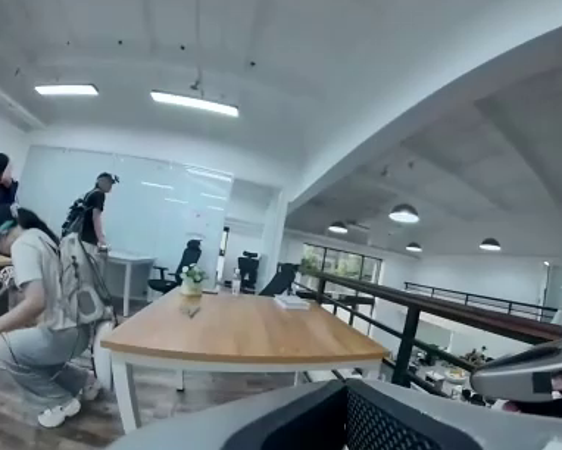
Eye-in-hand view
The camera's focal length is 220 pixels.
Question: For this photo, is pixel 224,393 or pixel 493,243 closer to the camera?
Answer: pixel 224,393

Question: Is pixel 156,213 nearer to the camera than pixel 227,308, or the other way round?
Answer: pixel 227,308

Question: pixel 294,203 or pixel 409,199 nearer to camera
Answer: pixel 294,203

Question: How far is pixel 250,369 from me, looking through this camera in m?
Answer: 0.6 m

